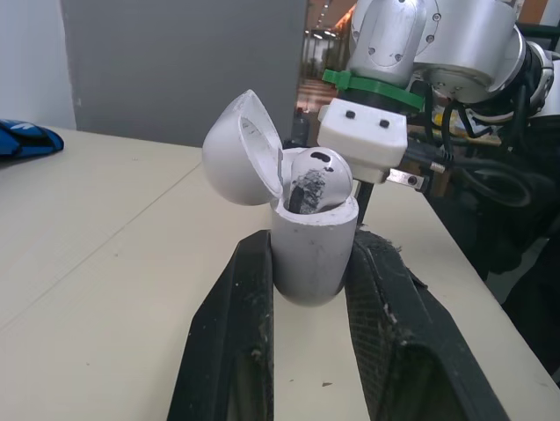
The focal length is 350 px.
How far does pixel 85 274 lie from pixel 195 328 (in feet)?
0.89

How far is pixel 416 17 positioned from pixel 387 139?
0.10 meters

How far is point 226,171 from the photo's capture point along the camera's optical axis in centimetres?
7.1

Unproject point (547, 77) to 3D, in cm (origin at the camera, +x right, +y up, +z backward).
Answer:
(20.5, 10.2, -26.3)

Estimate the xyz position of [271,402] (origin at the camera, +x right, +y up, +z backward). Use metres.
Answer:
(-0.002, -0.036, -0.065)

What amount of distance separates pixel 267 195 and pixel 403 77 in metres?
0.19

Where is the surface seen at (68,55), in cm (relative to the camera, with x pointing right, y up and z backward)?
(-44.2, 32.4, -71.6)

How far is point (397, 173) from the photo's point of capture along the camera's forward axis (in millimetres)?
222

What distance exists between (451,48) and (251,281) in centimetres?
22.0

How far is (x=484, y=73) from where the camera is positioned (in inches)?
8.65

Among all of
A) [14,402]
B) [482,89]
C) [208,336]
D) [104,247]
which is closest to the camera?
[208,336]

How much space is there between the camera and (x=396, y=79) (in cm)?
22.5

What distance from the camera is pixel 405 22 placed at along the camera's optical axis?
0.708ft

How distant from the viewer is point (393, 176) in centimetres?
22.6

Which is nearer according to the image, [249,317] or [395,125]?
[249,317]

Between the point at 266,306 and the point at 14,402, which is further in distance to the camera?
the point at 14,402

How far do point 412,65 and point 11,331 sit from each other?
31.8 centimetres

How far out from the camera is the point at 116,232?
0.35m

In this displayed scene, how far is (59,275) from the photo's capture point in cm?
28.2

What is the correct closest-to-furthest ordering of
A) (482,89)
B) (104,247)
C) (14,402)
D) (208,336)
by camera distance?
(208,336) → (14,402) → (482,89) → (104,247)

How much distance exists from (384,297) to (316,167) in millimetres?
31

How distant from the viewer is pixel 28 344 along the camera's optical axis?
22.0 cm
